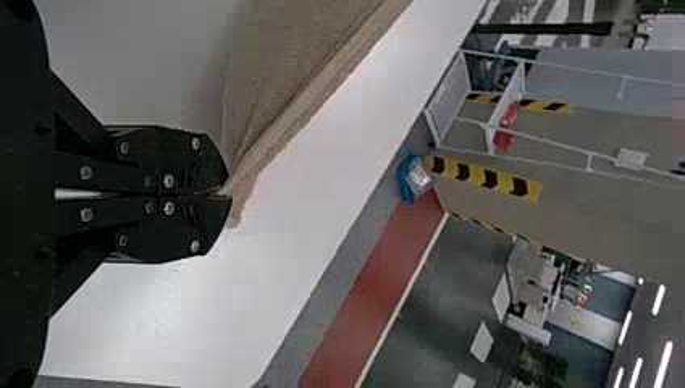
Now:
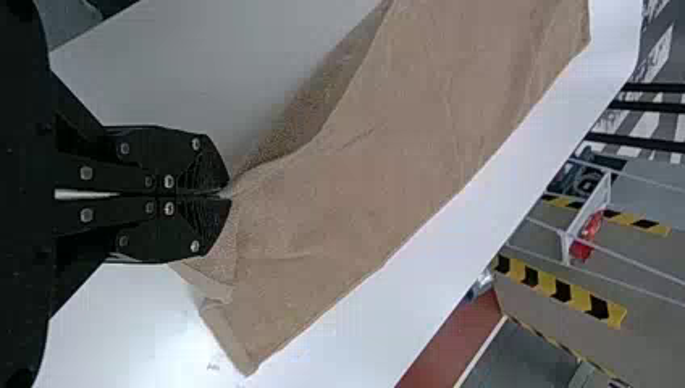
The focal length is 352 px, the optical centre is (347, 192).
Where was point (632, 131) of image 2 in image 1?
[547, 19]
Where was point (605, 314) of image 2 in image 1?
[525, 191]
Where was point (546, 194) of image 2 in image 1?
[471, 93]
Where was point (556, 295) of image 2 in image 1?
[485, 183]
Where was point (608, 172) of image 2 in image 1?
[521, 62]
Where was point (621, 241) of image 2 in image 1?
[536, 126]
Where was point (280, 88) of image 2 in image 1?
out of view
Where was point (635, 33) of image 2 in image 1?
out of view
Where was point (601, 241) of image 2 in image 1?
[519, 128]
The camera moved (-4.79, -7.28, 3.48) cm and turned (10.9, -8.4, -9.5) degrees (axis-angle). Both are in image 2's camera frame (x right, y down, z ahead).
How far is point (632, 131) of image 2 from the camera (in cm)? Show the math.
Match in image 1: (547, 19)
Lens distortion: small
Corrected for the turn = (547, 19) rotated by (-10.9, 8.4, 9.5) degrees = (628, 122)
Disparity in y = 122 - 131 = -9 px, too small to triangulate
Depth by eye ≈ 360.0 cm
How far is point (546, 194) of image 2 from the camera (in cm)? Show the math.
Match in image 1: (471, 93)
Lens distortion: small
Corrected for the turn = (471, 93) rotated by (-10.9, 8.4, 9.5) degrees = (538, 185)
Disparity in y = 185 - 194 = -9 px, too small to triangulate
Depth by eye ≈ 255.6 cm
